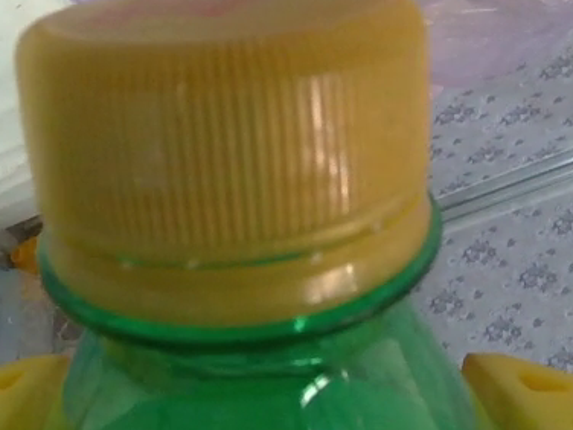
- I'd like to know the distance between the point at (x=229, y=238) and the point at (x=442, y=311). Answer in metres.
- The distance is about 0.870 metres.
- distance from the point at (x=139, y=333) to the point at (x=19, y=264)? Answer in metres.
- The distance is about 0.286 metres.
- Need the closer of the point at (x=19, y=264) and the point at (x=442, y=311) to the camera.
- Going with the point at (x=19, y=264).
